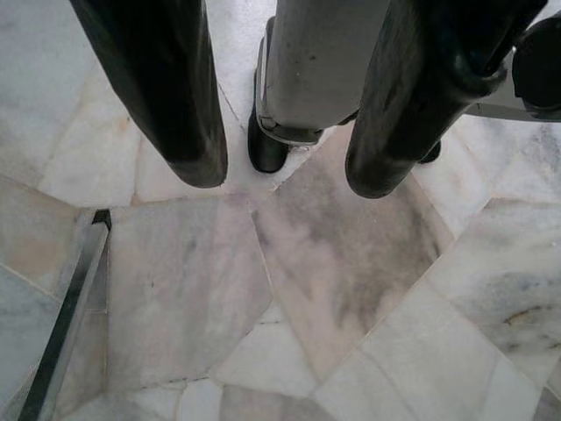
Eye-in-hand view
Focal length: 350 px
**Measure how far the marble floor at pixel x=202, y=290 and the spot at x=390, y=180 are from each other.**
approximately 22.3 inches

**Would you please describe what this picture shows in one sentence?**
Two dark gripper fingers reach in from the top over a floor of irregular pale marble pieces, with a grey object with a black rounded foot between them and a long, thin bar at the left.

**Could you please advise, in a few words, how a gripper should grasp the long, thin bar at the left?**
Gently, across its narrow width.

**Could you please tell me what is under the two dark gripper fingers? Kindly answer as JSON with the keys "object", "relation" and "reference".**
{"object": "marble floor", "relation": "under", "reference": "two dark gripper fingers"}

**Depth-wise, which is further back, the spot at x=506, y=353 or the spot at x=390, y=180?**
the spot at x=506, y=353

